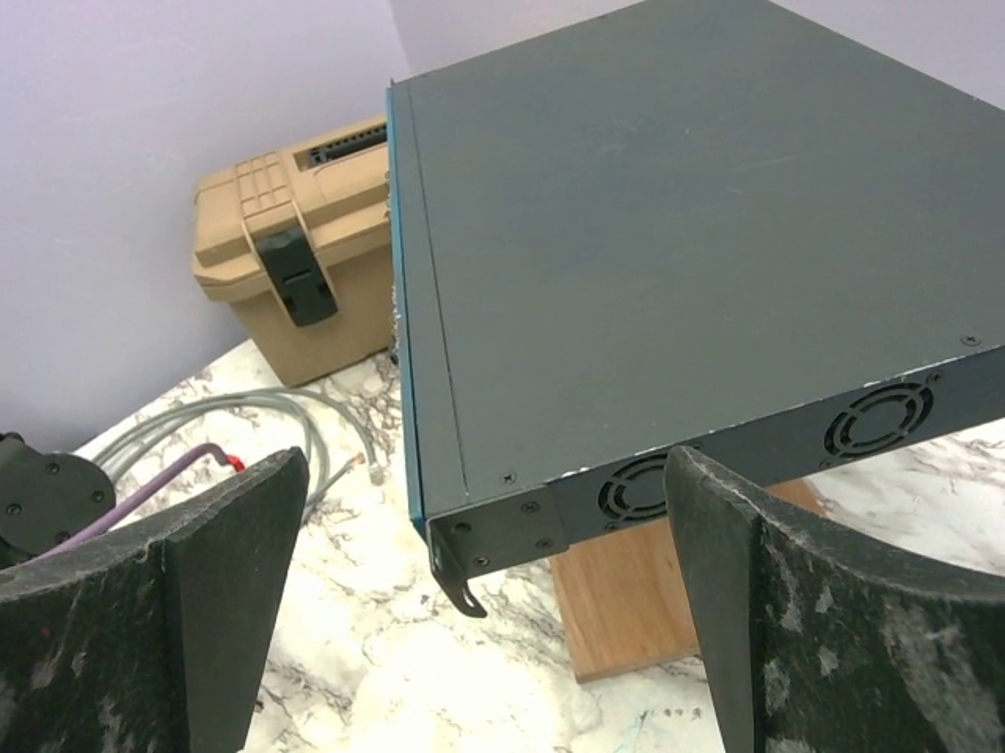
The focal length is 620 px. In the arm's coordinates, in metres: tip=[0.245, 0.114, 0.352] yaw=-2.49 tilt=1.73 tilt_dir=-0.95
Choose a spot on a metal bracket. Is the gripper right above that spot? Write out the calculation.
Metal bracket: at (479, 540)
Spot straight below the gripper: (517, 567)
Gap right in the image: about -0.016 m
Gap up in the image: about 0.024 m
Image right, in the arm's axes = (cos(yaw), sin(yaw)) = (cos(-2.49), sin(-2.49)) = (-0.795, -0.606)
Image up, in the arm's axes = (-sin(yaw), cos(yaw)) = (0.606, -0.795)
Move = gap right * image right + gap up * image up = -0.016 * (-0.795, -0.606) + 0.024 * (0.606, -0.795) = (0.027, -0.009) m
Target = tip + move = (0.245, 0.114) + (0.027, -0.009) = (0.272, 0.105) m
Length of the move = sqrt(0.027^2 + (-0.009)^2) = 0.028 m
Lined up (within 0.02 m)? 0.028 >= 0.02, so no
